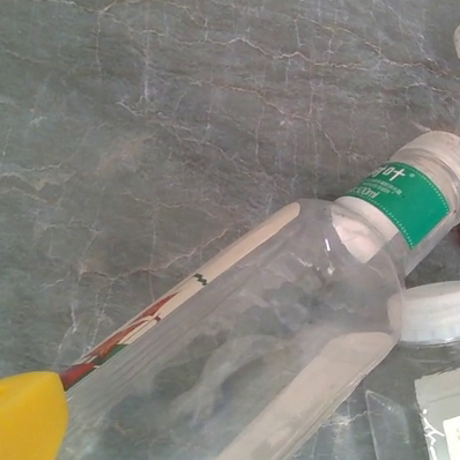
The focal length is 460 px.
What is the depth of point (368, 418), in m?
0.208
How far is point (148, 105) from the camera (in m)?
0.187
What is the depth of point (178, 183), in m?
0.188
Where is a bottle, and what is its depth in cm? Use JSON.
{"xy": [195, 399], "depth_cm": 18.2}
